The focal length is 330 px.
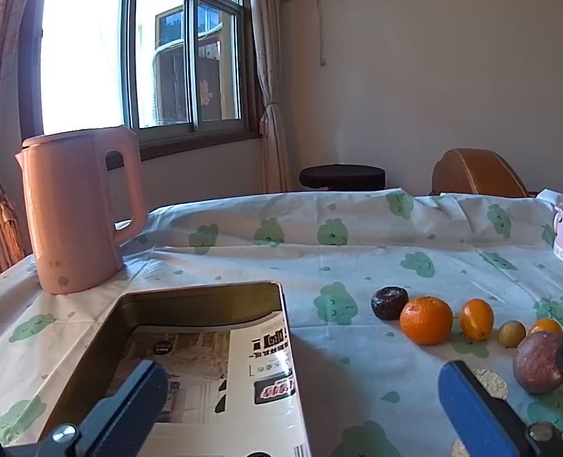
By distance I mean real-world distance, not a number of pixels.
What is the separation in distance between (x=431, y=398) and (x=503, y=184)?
4.493 feet

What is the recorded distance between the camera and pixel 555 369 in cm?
15.0

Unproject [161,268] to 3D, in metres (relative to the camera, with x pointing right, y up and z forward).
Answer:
(-0.167, -0.051, 0.430)

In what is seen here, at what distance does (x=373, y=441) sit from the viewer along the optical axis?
16.3 cm

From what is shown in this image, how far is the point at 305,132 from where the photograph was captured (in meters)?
2.663

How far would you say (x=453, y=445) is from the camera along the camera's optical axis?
141 mm

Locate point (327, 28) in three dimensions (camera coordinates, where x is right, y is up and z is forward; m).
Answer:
(0.342, 1.665, 2.318)

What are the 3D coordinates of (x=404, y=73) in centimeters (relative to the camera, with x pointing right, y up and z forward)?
(92.2, 124.3, 223.1)

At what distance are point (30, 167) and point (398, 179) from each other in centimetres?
253.0

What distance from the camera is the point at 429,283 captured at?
352 mm

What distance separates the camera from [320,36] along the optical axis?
2.363 meters

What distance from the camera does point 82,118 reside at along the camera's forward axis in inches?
46.04

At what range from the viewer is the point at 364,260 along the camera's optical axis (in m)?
0.418

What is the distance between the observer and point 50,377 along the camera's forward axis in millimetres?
220

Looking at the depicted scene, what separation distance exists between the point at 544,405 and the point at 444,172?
1.829 m

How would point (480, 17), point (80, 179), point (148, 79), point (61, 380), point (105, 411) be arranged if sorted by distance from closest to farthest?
1. point (105, 411)
2. point (61, 380)
3. point (80, 179)
4. point (148, 79)
5. point (480, 17)

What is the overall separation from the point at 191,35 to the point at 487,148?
2.245 metres

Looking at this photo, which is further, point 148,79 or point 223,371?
point 148,79

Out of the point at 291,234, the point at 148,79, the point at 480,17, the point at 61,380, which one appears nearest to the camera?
the point at 61,380

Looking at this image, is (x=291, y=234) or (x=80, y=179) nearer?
(x=80, y=179)

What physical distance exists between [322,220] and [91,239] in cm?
33.2

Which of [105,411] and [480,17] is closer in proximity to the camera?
[105,411]

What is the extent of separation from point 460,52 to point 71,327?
9.082 feet
